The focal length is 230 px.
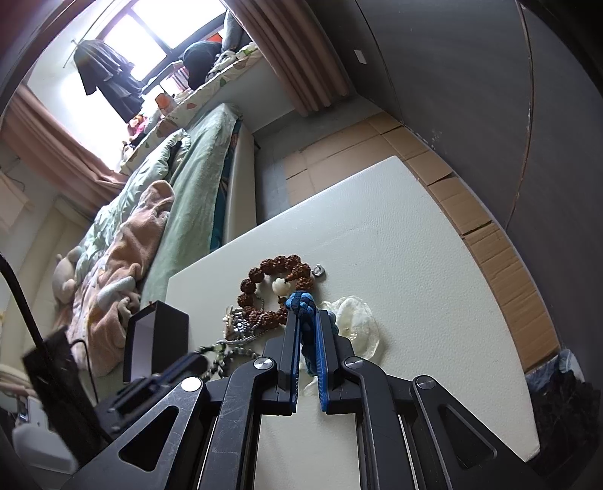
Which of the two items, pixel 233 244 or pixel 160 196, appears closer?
pixel 233 244

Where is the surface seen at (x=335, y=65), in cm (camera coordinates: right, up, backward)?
(19.4, 125.3, -109.8)

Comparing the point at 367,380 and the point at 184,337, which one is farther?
the point at 184,337

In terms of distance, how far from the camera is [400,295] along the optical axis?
0.613ft

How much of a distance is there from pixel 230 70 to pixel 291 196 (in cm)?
105.4

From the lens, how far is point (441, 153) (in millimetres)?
734

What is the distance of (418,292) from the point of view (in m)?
0.180

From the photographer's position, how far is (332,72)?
1.139 meters

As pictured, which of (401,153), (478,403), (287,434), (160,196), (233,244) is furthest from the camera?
(401,153)

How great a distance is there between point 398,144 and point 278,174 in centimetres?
66.1

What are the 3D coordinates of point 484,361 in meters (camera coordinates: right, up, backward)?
(0.134, -0.077, -0.123)

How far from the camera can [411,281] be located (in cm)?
18.7

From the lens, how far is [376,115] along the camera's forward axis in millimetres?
1102

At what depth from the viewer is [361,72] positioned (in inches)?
38.85

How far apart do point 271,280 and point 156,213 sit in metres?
0.467

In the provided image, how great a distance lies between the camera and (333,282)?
227 millimetres

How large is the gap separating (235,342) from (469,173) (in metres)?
0.828

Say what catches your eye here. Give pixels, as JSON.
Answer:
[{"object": "blue braided bracelet", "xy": [302, 307]}]
